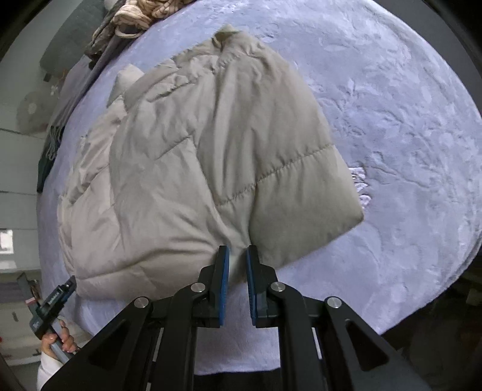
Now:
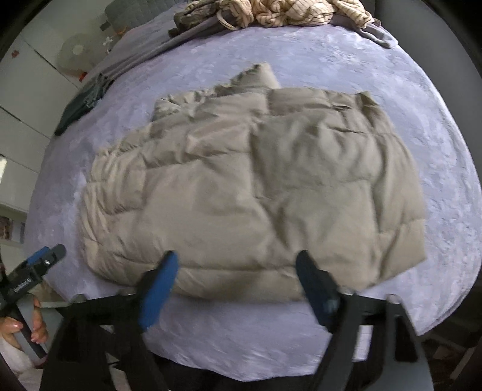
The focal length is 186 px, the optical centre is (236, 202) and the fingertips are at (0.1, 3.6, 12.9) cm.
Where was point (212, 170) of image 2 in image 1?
[92, 192]
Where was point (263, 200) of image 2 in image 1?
[114, 206]
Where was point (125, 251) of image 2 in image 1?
[78, 274]
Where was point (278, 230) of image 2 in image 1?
[119, 232]
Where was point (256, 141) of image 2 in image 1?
[108, 153]
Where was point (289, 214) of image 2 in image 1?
[122, 215]
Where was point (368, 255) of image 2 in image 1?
[206, 238]
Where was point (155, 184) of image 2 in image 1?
[73, 218]
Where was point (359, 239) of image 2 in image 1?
[181, 222]
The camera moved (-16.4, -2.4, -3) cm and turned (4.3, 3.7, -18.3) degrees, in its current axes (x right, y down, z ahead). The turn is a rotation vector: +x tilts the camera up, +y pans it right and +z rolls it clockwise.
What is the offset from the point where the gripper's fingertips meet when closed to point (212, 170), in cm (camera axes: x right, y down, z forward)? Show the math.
Same point in image 1: (92, 192)
Lens distortion: too large to triangulate
Depth ~ 21.0 cm
Right of the camera = (x - centre x) * depth / focal length = (212 - 236) * 21.0 / 186 = -2.7 cm
Down from the camera = (y - centre y) * depth / focal length = (170 - 202) * 21.0 / 186 = -3.6 cm
Offset = (right, down, depth) - fingertips = (-2.7, -3.6, 21.0) - (0.1, 3.6, 12.9) = (-2.8, -7.2, 8.1) cm
Between the fingers? no
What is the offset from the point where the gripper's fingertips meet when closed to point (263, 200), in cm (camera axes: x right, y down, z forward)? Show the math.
Same point in image 1: (114, 206)
Lens distortion: too large to triangulate
Depth ~ 18.5 cm
Right of the camera = (x - centre x) * depth / focal length = (263 - 236) * 18.5 / 186 = 2.7 cm
Down from the camera = (y - centre y) * depth / focal length = (200 - 202) * 18.5 / 186 = -0.2 cm
Offset = (right, down, depth) - fingertips = (2.7, -0.2, 18.5) - (0.1, 3.6, 12.9) = (2.6, -3.8, 5.6) cm
Between the fingers? no
